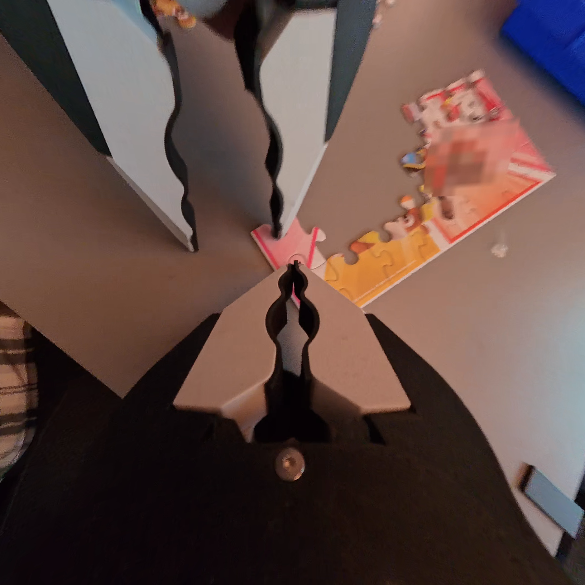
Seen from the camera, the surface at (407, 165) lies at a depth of 193 mm.
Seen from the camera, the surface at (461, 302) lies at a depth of 181 mm.
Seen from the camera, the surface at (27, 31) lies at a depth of 61 mm.
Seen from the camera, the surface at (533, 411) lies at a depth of 176 mm.
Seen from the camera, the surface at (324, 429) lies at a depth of 145 mm.
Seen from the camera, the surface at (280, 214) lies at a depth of 132 mm.
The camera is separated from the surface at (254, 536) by 41 mm.
